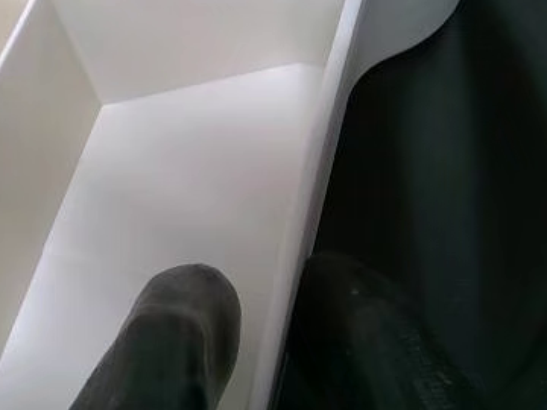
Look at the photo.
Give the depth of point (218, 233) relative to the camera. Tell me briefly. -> 0.138 meters or so.
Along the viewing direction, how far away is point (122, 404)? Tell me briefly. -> Roughly 0.060 meters.
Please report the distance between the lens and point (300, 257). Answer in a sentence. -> That's 0.089 meters.
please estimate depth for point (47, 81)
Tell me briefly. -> Close to 0.140 meters.
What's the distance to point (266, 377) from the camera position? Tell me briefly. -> Roughly 0.076 meters.
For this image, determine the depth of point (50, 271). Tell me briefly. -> Maybe 0.138 meters.
